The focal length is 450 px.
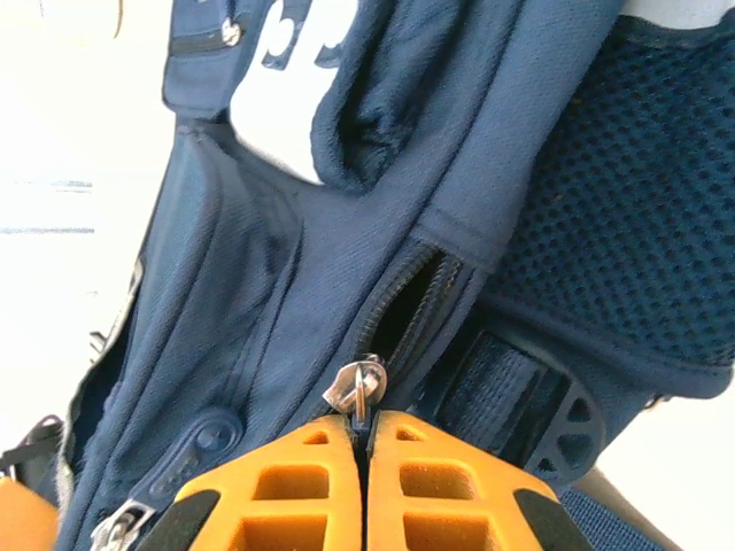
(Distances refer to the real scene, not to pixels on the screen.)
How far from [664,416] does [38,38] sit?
0.854 metres

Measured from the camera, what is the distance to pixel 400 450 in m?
0.075

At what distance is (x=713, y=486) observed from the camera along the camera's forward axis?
0.157 metres

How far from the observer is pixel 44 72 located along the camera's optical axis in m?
0.662

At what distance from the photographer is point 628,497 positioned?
177 mm

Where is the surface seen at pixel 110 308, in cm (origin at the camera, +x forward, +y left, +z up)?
(66.5, 37.6, -5.2)

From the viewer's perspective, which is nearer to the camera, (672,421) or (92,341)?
(672,421)

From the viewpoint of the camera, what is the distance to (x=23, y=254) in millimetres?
683

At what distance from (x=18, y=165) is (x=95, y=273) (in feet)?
0.640

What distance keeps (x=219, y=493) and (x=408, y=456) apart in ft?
0.095

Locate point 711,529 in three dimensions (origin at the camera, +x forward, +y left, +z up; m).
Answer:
(0.158, -0.122, -0.090)

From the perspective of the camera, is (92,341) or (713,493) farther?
(92,341)

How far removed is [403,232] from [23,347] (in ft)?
2.713

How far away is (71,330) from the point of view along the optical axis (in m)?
0.751

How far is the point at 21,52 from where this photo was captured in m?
0.640

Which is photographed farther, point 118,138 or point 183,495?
point 118,138

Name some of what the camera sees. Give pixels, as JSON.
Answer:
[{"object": "zip", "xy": [404, 301]}]

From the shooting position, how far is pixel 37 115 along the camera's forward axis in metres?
0.664
